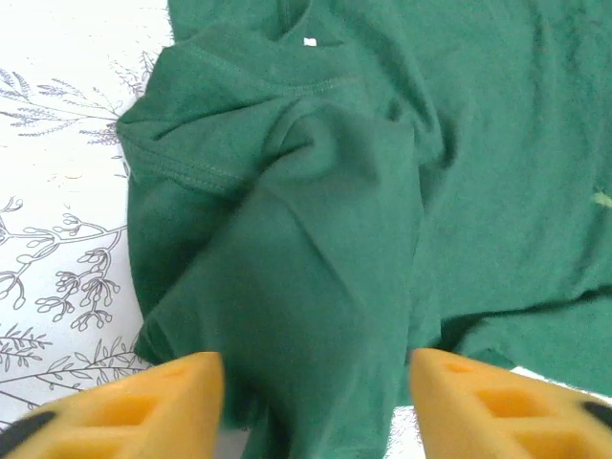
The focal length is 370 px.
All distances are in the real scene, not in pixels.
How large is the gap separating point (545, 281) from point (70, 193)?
1.028ft

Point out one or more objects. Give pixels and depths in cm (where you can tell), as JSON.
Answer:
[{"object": "dark green t-shirt", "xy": [316, 249]}, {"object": "small white tag", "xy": [309, 41], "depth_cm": 25.6}]

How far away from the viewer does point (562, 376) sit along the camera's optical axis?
0.261 m

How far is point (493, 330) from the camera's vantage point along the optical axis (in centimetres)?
24.2

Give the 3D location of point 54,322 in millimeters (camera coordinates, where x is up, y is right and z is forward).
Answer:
(-41, -112, 162)

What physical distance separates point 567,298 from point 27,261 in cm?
34.4

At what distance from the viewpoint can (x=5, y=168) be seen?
0.172m

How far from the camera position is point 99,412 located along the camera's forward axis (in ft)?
0.220

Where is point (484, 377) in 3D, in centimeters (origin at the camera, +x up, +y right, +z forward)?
(-2.9, 3.5, 7.3)

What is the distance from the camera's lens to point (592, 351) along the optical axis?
0.899 ft

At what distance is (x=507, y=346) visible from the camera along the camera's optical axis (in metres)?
0.245

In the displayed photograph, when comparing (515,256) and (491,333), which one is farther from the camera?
(515,256)

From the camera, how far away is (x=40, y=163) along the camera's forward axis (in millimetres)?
178

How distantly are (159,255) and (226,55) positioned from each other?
109 millimetres

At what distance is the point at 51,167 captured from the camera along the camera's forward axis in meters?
0.180

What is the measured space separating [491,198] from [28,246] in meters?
0.294

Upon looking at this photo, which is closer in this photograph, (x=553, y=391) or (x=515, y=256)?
(x=553, y=391)

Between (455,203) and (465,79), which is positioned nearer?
(455,203)
